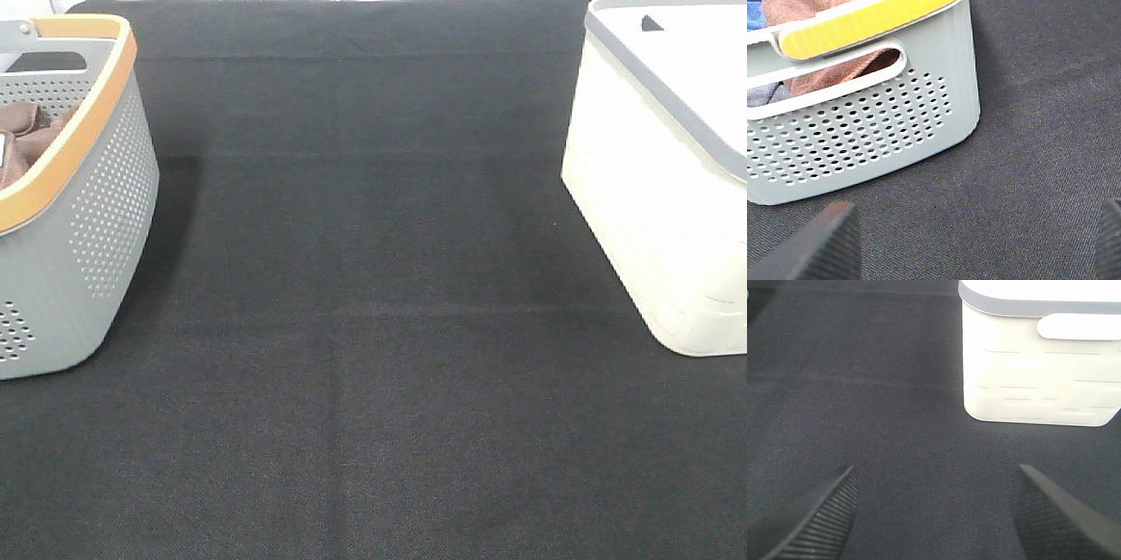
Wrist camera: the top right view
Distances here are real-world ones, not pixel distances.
<question>How far is the spot at pixel column 1039, row 240 from the spot at pixel column 1007, row 145?</question>
<answer>Around 0.097 m.</answer>
<question>Tell me which of the spot at pixel column 969, row 131 and the spot at pixel column 1039, row 240 is more distant from the lens.</question>
<answer>That's the spot at pixel column 969, row 131.</answer>
<question>How far would I have to move to get from the spot at pixel column 1120, row 187 to the spot at pixel column 969, row 131 in a straight line?</question>
<answer>Roughly 0.141 m in a straight line.</answer>
<question>Along the viewing direction, how far away is the spot at pixel column 1033, row 207?</question>
<answer>Around 0.397 m.</answer>
<question>The spot at pixel column 906, row 73 vs the spot at pixel column 811, row 194: is the first one farther from the camera?</question>
<answer>no</answer>
<question>Distance of the spot at pixel column 1007, row 145 from the lens?</question>
<answer>Estimated at 0.440 m.</answer>
<question>How far away from the viewer does the spot at pixel column 1120, row 187 sit?</question>
<answer>Approximately 0.394 m.</answer>
